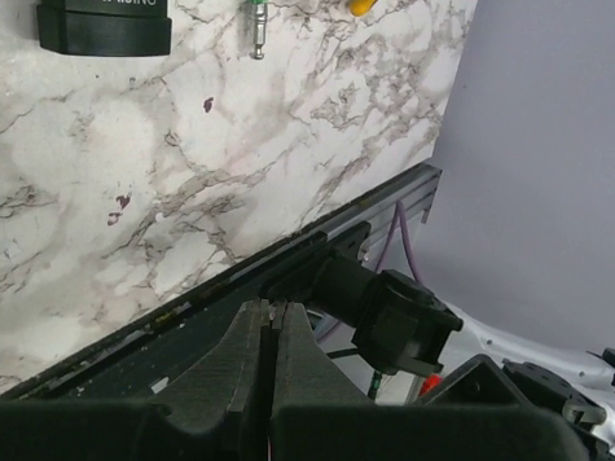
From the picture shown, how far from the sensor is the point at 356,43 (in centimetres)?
43.1

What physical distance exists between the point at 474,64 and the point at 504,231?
9.29 inches

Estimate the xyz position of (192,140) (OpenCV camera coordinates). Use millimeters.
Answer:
(-72, -56, 316)

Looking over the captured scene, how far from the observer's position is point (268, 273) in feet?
1.513

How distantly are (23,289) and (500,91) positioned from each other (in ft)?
1.998

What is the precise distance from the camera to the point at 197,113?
0.311m

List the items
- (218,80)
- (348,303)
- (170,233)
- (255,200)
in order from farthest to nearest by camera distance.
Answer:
(348,303), (255,200), (170,233), (218,80)

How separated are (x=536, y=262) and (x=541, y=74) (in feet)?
0.839

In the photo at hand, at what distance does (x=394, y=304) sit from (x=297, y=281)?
99 mm

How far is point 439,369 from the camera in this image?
468 millimetres

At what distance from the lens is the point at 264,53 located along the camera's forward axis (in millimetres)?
339

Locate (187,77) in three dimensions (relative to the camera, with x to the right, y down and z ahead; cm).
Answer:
(-6.9, -8.8, 29.2)

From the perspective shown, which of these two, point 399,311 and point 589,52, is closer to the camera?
point 399,311

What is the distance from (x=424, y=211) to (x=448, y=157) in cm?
9.2

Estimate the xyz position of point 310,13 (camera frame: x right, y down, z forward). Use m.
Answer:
(0.002, -0.153, 0.362)

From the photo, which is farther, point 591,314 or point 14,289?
point 591,314

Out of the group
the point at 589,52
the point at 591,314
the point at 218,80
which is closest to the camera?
the point at 218,80

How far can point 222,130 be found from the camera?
1.101 feet

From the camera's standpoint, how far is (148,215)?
0.311 meters

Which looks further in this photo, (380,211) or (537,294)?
(537,294)

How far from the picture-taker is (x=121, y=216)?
0.293 metres

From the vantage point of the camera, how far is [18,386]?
281 millimetres

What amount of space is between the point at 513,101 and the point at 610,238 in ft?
0.713
